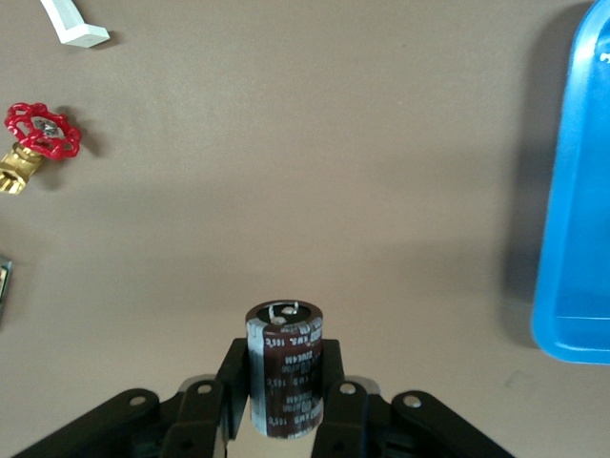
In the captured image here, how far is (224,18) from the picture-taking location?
0.909 ft

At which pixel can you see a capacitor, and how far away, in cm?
(284, 366), 13.4 cm

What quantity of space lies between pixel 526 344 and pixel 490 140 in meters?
0.181

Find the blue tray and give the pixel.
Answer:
(572, 239)

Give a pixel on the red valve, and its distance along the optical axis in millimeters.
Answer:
[41,134], 278 millimeters

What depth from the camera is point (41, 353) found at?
386 millimetres

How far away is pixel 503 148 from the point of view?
28.0 centimetres

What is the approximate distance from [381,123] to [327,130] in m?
0.042

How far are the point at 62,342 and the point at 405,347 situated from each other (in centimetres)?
34.6

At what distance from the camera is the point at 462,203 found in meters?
0.294

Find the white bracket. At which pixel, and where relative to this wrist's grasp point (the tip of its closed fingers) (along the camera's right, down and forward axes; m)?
[75, 27], offset (-0.160, -0.213, 0.105)

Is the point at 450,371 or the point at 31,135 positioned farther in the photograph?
the point at 450,371

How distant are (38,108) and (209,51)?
5.57 inches

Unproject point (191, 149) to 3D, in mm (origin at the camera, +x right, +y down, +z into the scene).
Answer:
(-97, -70, 307)

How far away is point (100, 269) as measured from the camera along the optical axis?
35.0cm

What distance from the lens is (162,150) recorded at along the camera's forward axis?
31.0cm

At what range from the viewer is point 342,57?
0.903ft

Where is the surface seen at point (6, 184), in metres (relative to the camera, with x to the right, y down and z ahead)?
(-0.247, -0.040, 0.300)

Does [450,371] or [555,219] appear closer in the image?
[555,219]

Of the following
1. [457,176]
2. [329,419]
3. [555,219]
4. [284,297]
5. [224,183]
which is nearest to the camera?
[329,419]

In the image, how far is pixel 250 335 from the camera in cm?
14.0
